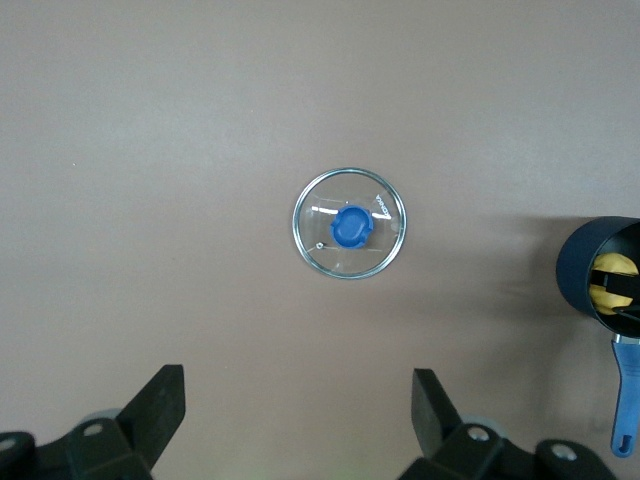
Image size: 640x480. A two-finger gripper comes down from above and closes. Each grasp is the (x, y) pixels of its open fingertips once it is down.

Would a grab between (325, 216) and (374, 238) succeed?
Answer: Yes

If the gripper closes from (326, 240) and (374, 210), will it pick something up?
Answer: Yes

